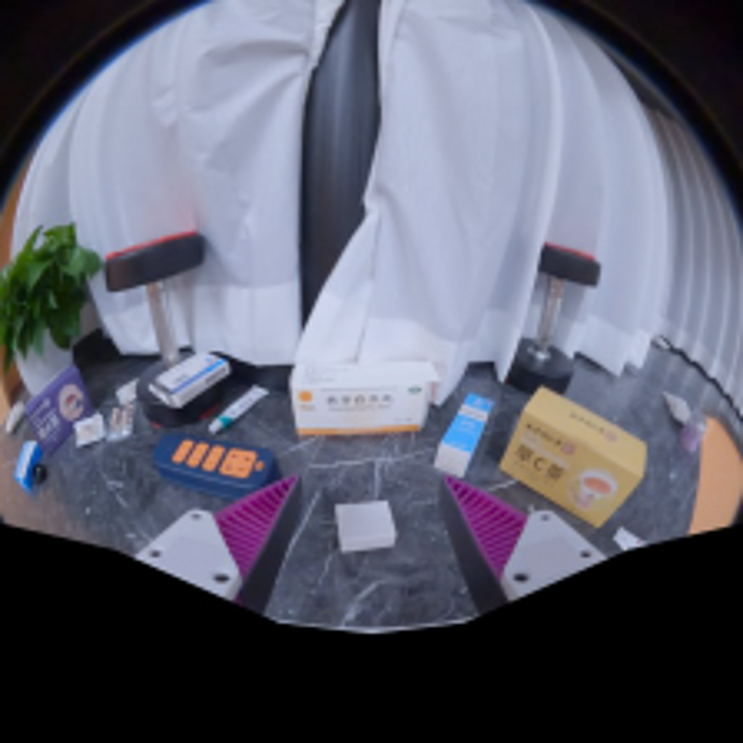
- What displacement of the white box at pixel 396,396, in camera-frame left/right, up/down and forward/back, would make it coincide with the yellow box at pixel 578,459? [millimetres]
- Right by 187mm, then down by 61mm, then back by 123mm
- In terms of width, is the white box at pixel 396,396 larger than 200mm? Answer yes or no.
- No
